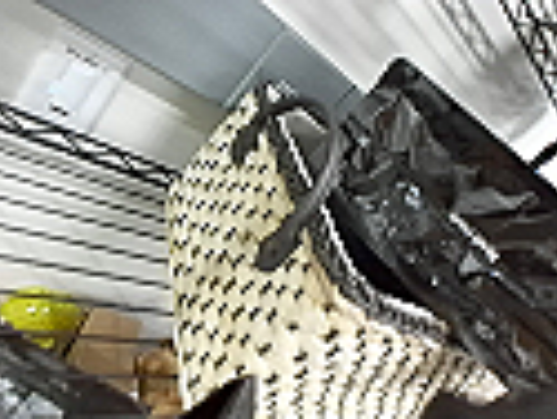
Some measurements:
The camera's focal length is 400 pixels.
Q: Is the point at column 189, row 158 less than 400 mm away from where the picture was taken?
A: no
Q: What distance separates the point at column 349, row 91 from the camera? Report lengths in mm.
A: 528 mm
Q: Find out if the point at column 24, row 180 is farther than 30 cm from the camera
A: yes
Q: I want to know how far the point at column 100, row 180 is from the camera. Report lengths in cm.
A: 60.4 cm
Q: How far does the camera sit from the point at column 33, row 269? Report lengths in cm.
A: 61.8 cm
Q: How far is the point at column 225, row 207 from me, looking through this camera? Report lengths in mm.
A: 364 mm
